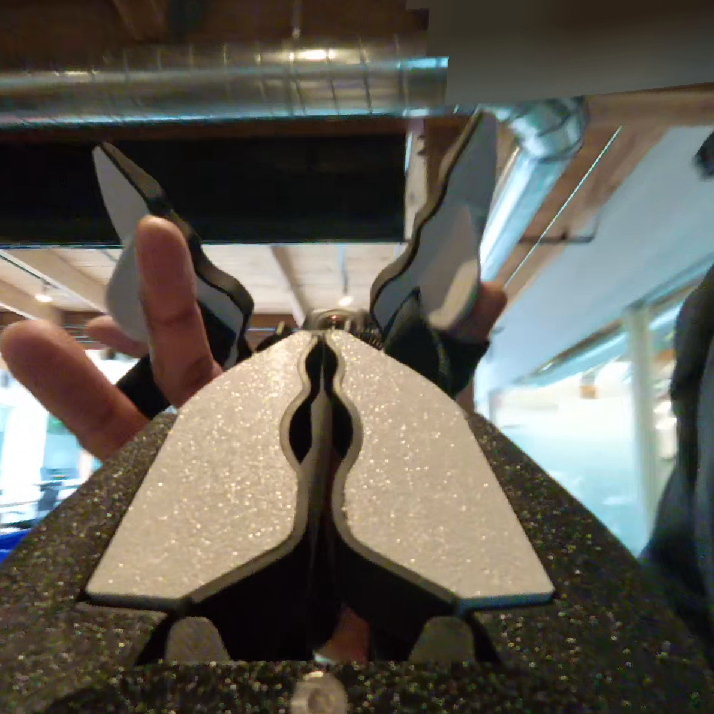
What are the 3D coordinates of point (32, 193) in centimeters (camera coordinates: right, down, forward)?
(-164.1, -81.2, 235.5)

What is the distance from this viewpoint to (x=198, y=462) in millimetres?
82

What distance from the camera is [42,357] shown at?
0.436 ft

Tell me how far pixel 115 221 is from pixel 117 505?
0.493 feet

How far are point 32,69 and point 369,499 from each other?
2334mm

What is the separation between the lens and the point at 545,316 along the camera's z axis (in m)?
4.441

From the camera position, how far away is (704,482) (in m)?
0.261

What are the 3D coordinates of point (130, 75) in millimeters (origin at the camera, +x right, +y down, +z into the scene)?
(-827, -1010, 1740)

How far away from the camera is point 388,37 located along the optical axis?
1.696m

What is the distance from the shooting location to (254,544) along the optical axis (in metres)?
0.068

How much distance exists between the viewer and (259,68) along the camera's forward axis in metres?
1.724

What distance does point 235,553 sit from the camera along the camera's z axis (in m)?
0.067

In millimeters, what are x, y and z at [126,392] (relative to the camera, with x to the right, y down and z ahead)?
(-86, 14, 173)

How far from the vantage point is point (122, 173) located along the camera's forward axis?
176mm
